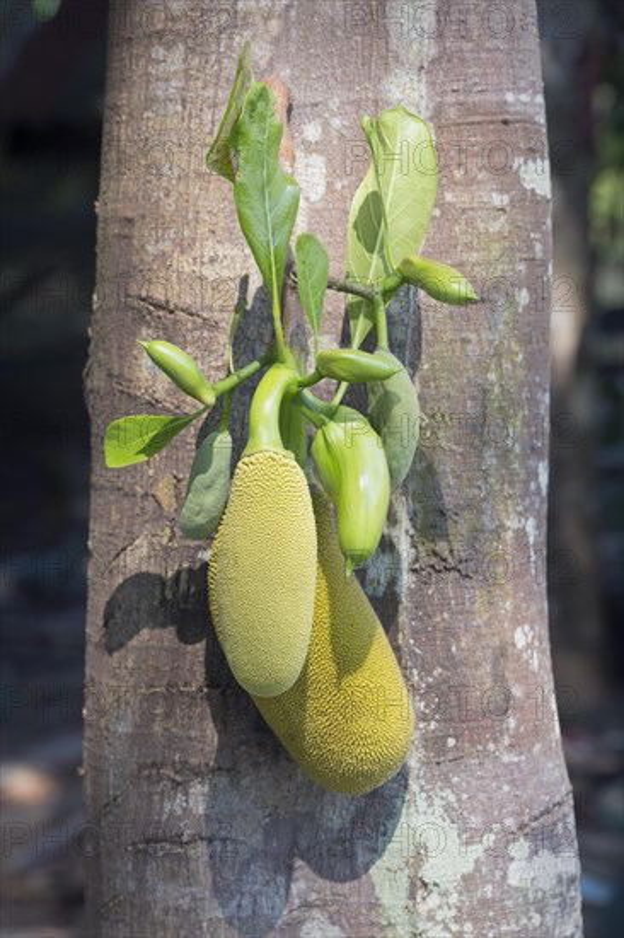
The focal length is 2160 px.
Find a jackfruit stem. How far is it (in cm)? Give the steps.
Pixel: (268, 411)
Endpoints: (258, 451), (280, 364)
Apparent size = sqrt((280 - 258)^2 + (451 - 364)^2) = 90 px
Actual size: about 4.7 cm
Distance = focal length * actual size / apparent size = 2160 * 4.7 / 90 = 112.8 cm
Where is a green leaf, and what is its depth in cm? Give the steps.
Pixel: (389, 205)
Endpoints: (357, 343), (410, 111)
Apparent size = sqrt((410 - 357)^2 + (343 - 111)^2) = 238 px
Actual size: about 13.0 cm
Distance = focal length * actual size / apparent size = 2160 * 13.0 / 238 = 118.0 cm
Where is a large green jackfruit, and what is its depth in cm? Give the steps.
Pixel: (343, 683)
Endpoints: (323, 495), (353, 792)
Apparent size = sqrt((353 - 323)^2 + (792 - 495)^2) = 299 px
Actual size: about 16.1 cm
Distance = focal length * actual size / apparent size = 2160 * 16.1 / 299 = 116.3 cm
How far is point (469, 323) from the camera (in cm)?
124.7
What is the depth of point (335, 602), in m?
1.17
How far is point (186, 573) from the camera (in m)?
1.23
